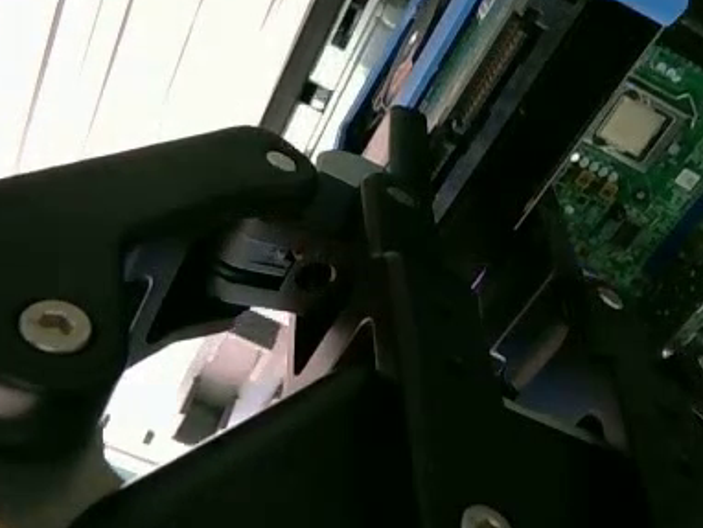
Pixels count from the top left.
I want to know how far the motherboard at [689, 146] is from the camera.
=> about 441 mm
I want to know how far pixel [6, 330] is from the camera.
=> about 70 mm
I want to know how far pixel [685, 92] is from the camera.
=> about 422 mm
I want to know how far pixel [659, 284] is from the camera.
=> about 465 mm
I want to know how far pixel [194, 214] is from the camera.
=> about 96 mm
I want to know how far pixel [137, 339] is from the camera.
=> about 97 mm
